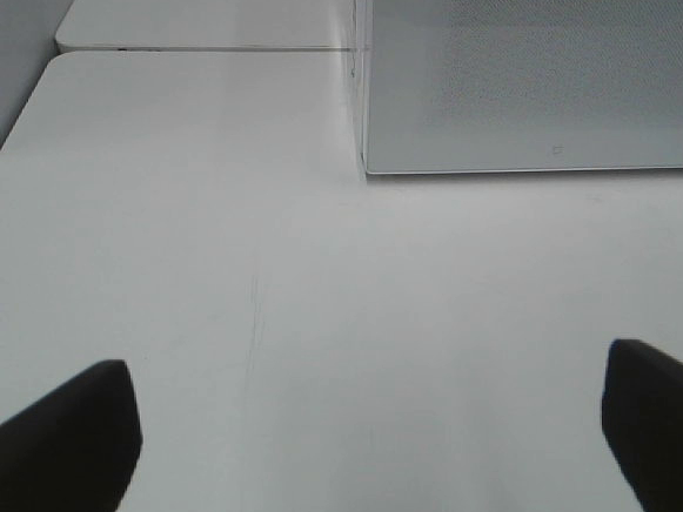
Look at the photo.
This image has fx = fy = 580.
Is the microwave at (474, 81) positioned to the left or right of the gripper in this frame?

Right.

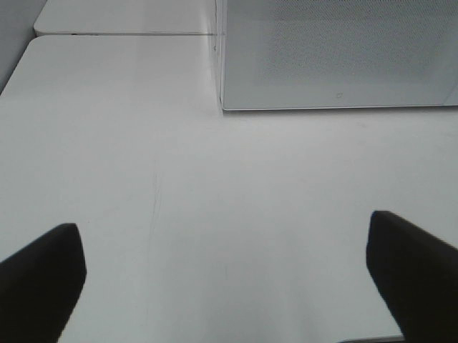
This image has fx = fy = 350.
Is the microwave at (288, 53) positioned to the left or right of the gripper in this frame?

Right.

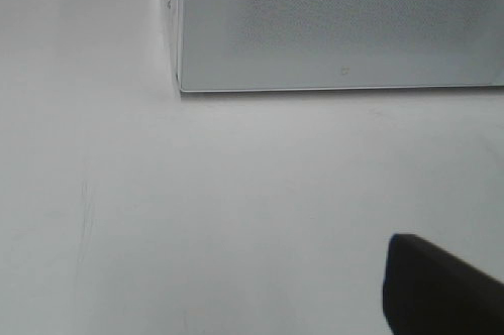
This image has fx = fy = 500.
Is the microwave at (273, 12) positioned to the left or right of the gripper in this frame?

Right.

